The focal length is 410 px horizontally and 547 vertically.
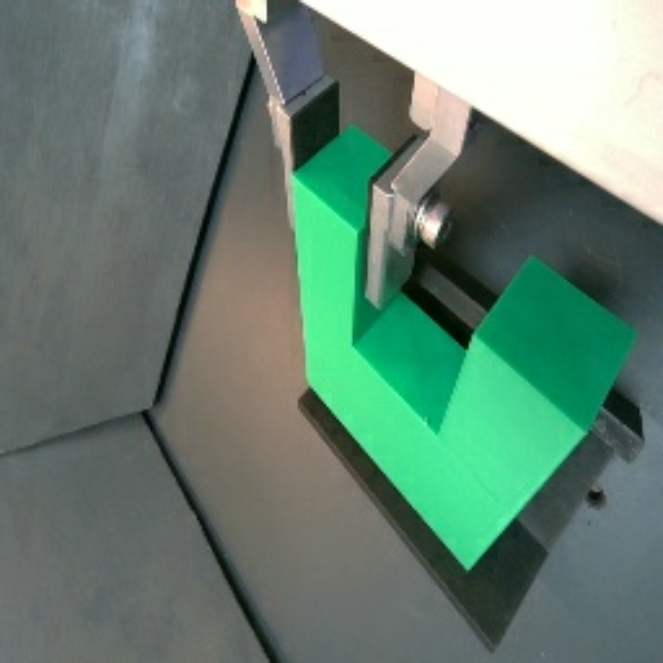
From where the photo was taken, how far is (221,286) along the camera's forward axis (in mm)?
307

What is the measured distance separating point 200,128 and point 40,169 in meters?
0.121

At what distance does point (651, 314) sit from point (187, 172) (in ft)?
0.914

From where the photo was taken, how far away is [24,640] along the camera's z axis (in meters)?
0.294

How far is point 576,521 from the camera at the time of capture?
171mm

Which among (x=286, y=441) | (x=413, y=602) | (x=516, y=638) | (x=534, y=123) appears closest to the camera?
(x=534, y=123)

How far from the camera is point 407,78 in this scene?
8.41 inches

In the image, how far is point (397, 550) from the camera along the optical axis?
0.222 meters

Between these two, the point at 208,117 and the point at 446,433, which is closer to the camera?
the point at 446,433

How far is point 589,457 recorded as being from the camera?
163 millimetres

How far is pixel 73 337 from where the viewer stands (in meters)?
0.332

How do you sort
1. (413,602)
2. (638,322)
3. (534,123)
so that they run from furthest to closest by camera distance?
1. (413,602)
2. (638,322)
3. (534,123)

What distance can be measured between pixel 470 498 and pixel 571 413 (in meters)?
0.055

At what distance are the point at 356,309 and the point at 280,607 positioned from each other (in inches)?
8.00

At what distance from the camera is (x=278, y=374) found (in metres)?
0.273

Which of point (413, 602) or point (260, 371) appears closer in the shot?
point (413, 602)

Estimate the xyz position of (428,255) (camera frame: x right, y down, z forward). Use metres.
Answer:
(0.045, -0.025, 0.175)

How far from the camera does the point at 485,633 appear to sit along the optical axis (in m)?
0.159

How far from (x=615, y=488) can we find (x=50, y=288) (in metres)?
0.378

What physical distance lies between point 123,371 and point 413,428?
28.2 cm

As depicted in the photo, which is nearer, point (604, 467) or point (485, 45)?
point (485, 45)

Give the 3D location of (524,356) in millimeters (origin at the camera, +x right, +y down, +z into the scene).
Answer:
(50, 5, 100)

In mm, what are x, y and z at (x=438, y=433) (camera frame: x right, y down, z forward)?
(39, 26, 137)
